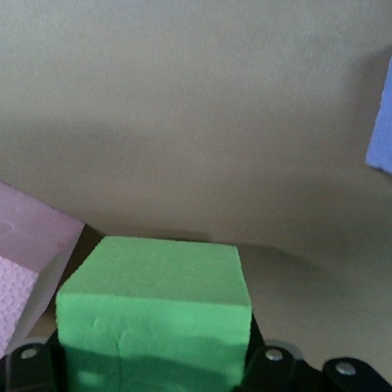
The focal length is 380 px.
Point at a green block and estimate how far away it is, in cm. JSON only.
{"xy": [152, 311], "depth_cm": 11.4}
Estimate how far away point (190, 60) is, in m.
0.183
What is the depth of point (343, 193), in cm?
19.7
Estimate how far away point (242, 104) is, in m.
0.187
